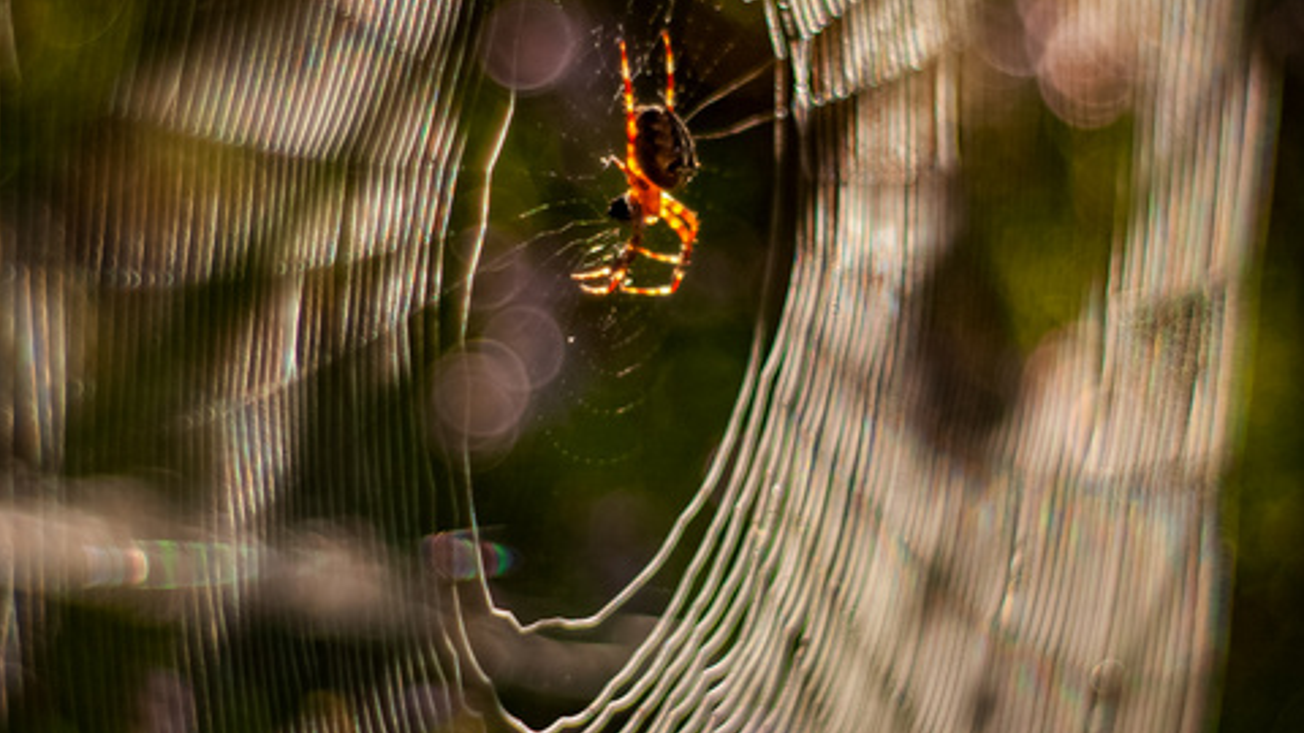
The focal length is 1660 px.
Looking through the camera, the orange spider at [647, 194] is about 14.3 centimeters away.
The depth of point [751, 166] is 14.4 centimeters.
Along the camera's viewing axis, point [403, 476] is 14.3 centimeters out.
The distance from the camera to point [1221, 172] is 13.5 centimeters.
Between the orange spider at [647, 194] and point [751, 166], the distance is 0.9 centimeters.
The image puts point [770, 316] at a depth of 14.4 centimeters.
